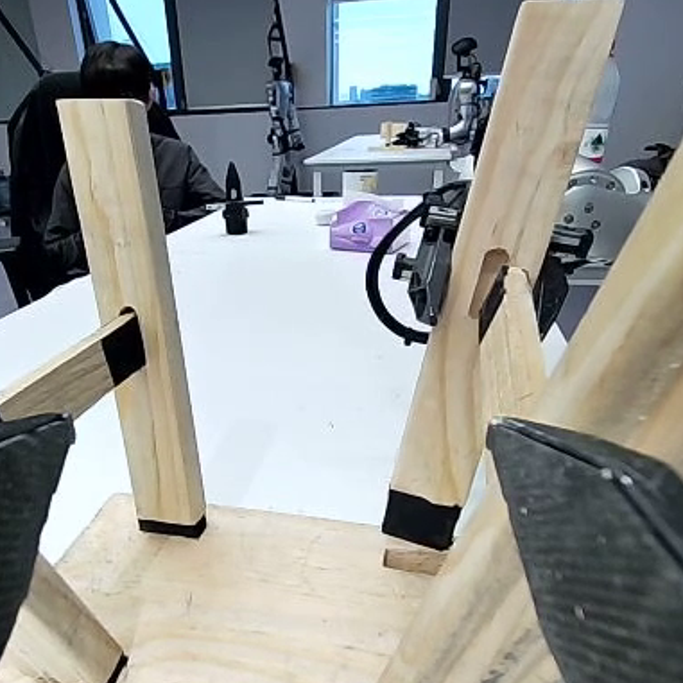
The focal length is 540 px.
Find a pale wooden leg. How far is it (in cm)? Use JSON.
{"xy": [106, 133], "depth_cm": 23.3}
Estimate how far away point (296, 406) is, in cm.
48.2
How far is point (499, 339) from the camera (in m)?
0.214
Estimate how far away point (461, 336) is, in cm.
24.9
